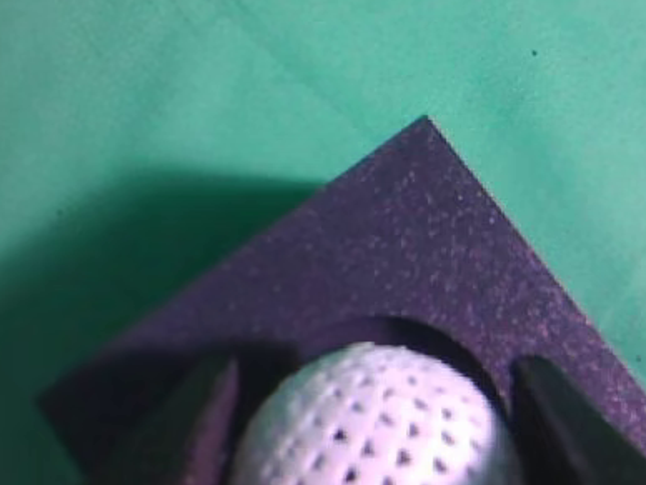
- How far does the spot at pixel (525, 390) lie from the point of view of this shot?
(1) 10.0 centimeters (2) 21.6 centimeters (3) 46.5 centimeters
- (1) 10.0 centimeters
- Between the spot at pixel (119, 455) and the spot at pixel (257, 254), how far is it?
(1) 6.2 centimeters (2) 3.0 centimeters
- (1) 6.2 centimeters
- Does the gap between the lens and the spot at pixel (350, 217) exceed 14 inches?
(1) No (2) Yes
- (1) No
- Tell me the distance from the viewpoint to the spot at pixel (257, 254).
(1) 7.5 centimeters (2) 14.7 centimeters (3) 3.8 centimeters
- (2) 14.7 centimeters
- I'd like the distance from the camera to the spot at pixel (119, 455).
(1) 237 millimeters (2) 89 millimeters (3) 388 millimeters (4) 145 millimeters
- (2) 89 millimeters
